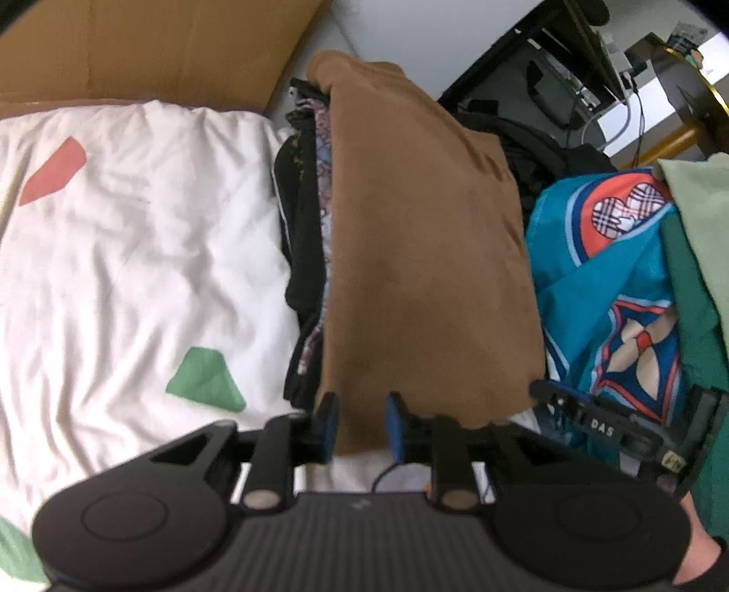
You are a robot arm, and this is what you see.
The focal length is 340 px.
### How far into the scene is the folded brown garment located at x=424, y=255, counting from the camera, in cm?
Around 21cm

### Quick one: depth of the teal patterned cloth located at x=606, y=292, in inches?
Around 12in

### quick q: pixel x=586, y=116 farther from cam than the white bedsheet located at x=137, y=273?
Yes

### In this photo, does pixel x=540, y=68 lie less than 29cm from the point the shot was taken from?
No

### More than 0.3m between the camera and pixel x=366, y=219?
No

